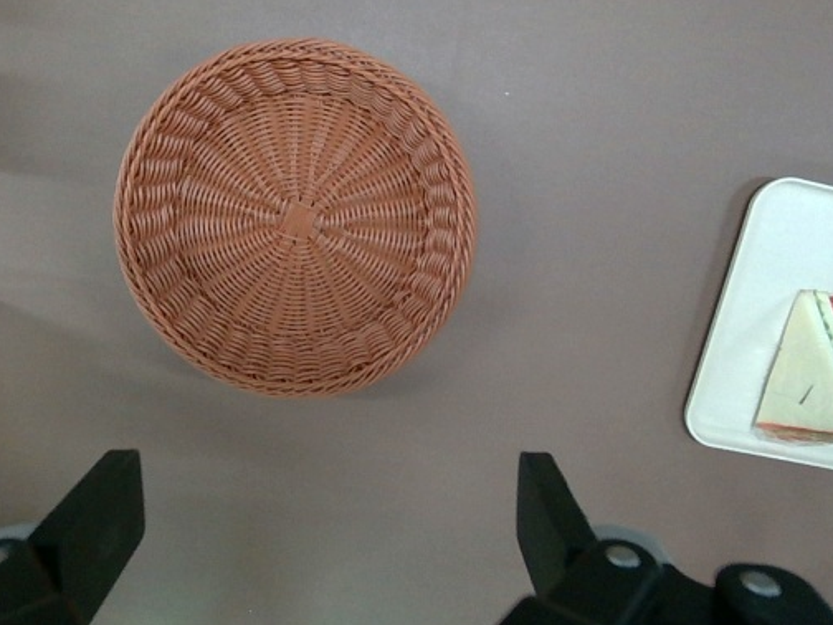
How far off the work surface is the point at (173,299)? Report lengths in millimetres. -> It's 31 mm up.
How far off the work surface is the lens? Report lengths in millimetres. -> The camera is at 571 mm.
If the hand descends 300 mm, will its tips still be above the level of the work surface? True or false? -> true
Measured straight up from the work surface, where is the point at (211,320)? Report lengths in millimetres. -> It's 23 mm up.
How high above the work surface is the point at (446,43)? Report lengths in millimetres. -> It's 0 mm up.
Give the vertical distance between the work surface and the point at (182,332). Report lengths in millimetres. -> It's 45 mm up.
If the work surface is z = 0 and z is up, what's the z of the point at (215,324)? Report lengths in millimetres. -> Its height is 24 mm.
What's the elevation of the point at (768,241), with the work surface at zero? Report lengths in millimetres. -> Its height is 0 mm.
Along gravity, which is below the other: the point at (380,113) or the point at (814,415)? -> The point at (380,113) is lower.
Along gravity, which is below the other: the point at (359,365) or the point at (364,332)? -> The point at (364,332) is lower.
